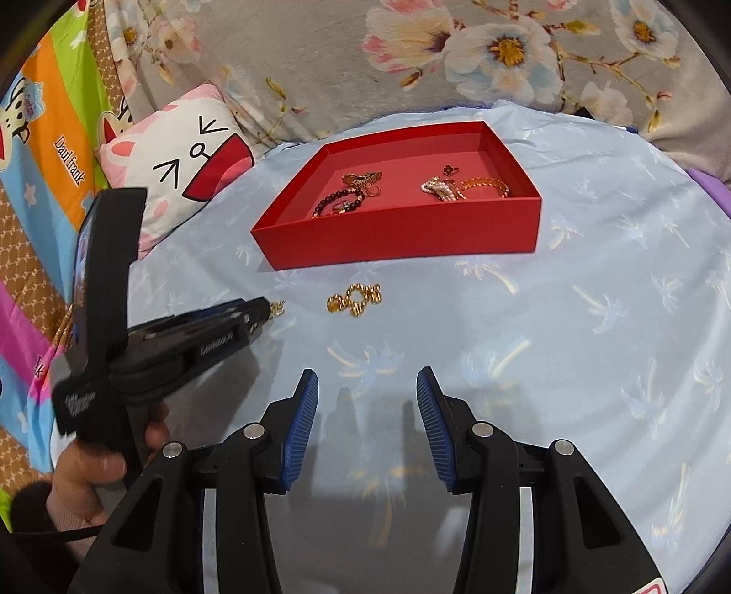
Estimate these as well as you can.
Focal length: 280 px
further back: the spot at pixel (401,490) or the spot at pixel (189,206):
spot at pixel (189,206)
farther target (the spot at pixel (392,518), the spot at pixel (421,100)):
spot at pixel (421,100)
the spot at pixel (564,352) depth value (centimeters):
13.9
